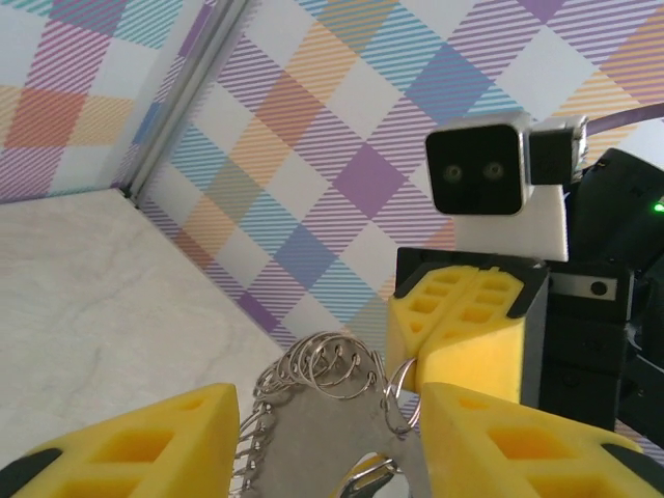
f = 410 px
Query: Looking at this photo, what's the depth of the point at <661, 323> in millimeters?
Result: 236 millimetres.
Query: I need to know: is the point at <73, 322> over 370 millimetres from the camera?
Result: Yes.
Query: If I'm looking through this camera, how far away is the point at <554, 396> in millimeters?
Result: 169 millimetres.
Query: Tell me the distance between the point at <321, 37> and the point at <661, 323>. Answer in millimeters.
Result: 569 millimetres.
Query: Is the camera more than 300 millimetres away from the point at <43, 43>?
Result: Yes.
